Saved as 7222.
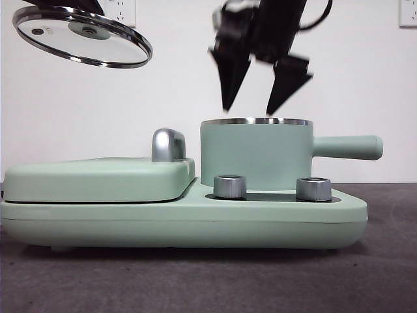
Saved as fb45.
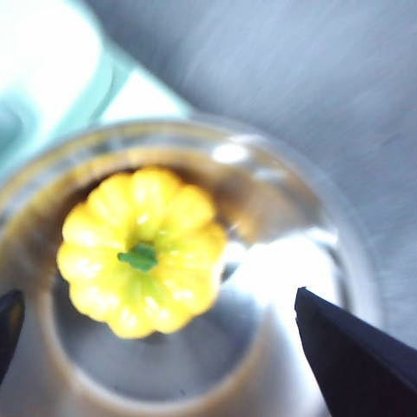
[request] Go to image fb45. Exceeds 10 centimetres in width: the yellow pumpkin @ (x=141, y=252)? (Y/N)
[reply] N
